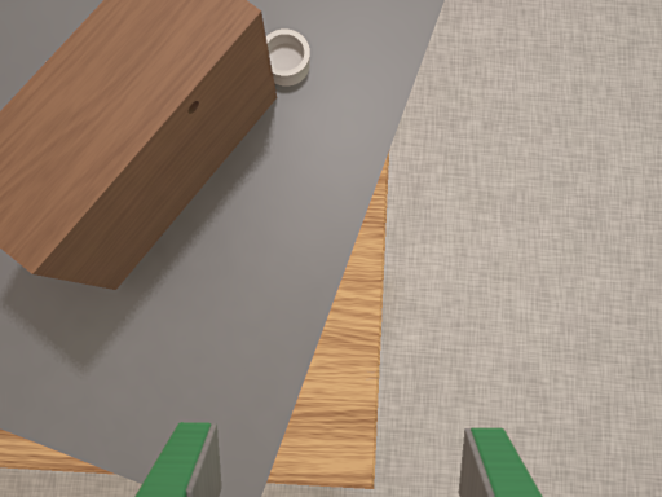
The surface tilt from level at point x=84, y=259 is 90°.
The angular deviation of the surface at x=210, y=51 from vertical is 90°.
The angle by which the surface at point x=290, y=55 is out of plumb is 90°.
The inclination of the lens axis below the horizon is 81°.
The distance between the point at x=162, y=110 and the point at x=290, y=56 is 5 in.
